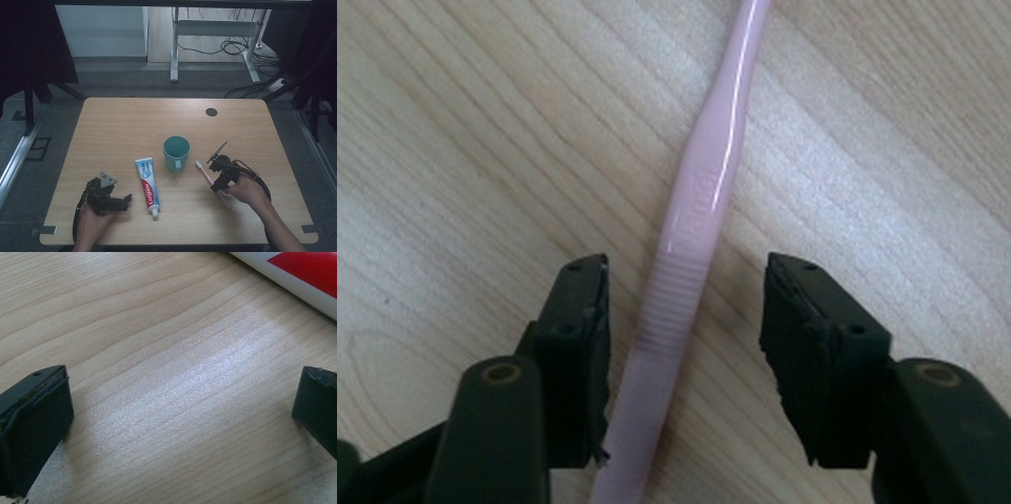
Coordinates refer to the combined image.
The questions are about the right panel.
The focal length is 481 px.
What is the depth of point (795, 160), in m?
0.11
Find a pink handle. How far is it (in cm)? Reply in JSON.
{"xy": [697, 199], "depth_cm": 11.6}
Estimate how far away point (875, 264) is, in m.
0.12
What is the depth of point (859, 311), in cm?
7.5
